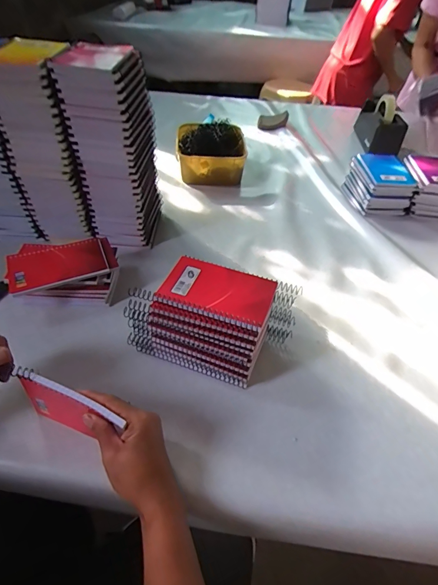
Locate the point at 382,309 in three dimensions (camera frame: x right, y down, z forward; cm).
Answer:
(25.9, 2.7, 55.7)

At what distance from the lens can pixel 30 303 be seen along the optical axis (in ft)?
1.716

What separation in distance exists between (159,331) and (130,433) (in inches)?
5.26

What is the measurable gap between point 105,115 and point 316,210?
45.7cm

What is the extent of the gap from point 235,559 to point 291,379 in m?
0.256

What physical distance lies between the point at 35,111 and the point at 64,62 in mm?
73

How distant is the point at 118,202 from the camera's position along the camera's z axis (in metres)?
0.571

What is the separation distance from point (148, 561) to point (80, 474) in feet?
0.399

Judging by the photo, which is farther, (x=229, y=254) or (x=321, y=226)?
(x=321, y=226)

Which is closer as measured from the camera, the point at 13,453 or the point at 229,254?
the point at 13,453

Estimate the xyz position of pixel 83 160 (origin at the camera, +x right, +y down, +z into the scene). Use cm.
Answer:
(-20.4, -19.9, 53.3)

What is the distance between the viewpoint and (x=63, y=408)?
36.8cm

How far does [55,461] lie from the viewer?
0.383 metres

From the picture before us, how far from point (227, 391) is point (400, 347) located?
10.03 inches

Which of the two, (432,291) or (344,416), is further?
(432,291)

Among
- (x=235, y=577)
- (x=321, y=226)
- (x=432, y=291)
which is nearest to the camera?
(x=235, y=577)

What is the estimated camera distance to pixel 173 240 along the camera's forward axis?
662 mm

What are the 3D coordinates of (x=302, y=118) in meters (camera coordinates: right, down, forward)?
(0.274, -0.571, 1.160)

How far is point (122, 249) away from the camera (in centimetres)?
62.5

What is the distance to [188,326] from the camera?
16.10 inches

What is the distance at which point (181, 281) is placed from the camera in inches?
16.83

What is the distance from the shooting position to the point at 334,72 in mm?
1641

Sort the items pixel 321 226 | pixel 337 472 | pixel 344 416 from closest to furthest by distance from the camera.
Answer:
pixel 337 472 → pixel 344 416 → pixel 321 226
